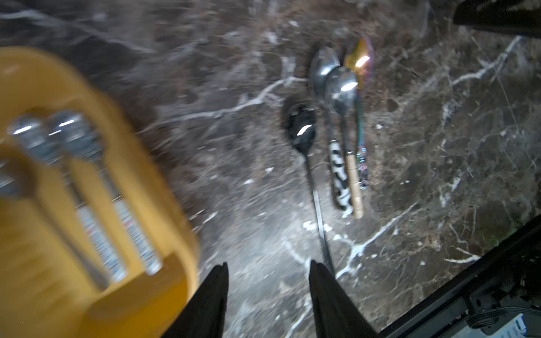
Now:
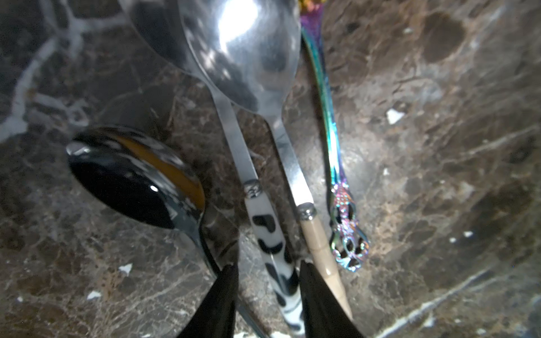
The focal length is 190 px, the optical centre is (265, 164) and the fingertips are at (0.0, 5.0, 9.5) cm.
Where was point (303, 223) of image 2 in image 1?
[347, 157]
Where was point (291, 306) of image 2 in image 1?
[344, 195]
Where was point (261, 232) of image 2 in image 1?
[335, 157]
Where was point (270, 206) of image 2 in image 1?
[339, 147]
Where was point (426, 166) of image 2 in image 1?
[390, 147]
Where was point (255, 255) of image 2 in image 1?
[327, 173]
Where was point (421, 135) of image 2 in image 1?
[387, 135]
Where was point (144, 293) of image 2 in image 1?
[272, 185]
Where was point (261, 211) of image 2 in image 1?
[336, 148]
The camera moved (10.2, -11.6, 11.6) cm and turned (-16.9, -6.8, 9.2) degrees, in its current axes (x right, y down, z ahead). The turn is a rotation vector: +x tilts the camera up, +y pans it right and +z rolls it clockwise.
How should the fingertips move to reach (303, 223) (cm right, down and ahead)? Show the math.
Same point in image 1: (347, 157)
Lens distortion: small
Without the rotation = (347, 157) rotated by (16.9, 6.8, -9.2) degrees = (375, 79)
Shift in y = 79 - 223 = -144 px
Pixels from centre = 79 - 164 = -85 px
Depth = (focal length · move down - pixels from centre · move ahead) / shift = (190 · (-11.6) - (-85) · 11.6) / (-144) = (-2204 - (-986)) / (-144) = -1218 / (-144) = 8.5 cm
Right of the camera = (x - centre x) · depth / focal length = (303 - 265) · 8.5 / 190 = 1.7 cm
Down from the camera = (y - centre y) · depth / focal length = (223 - 164) · 8.5 / 190 = 2.6 cm
From the fingertips = (right, down, depth) - fingertips = (1.7, 2.6, 8.5) - (0.0, 5.0, 9.5) = (1.7, -2.4, -1.0) cm
Would closing now pinch that exact spot? no
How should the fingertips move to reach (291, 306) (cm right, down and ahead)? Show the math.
Same point in image 1: (344, 195)
Lens distortion: small
Without the rotation = (344, 195) rotated by (16.9, 6.8, -9.2) degrees = (372, 123)
Shift in y = 123 - 306 = -183 px
Pixels from centre = 123 - 164 = -41 px
Depth = (focal length · move down - pixels from centre · move ahead) / shift = (190 · (-11.6) - (-41) · 11.6) / (-183) = (-2204 - (-475.6)) / (-183) = -1728.4 / (-183) = 9.4 cm
Right of the camera ≈ 1.3 cm
Down from the camera ≈ 6.6 cm
From the fingertips = (right, down, depth) - fingertips = (1.3, 6.6, 9.4) - (0.0, 5.0, 9.5) = (1.3, 1.6, -0.1) cm
Would closing now pinch that exact spot? maybe
